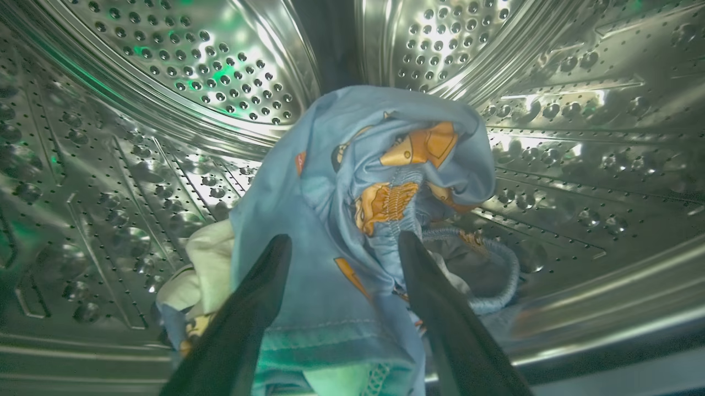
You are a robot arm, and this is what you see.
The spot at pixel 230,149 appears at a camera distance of 0.30 metres.
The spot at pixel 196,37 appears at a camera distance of 0.24 metres.
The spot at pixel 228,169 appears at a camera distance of 0.29 metres.
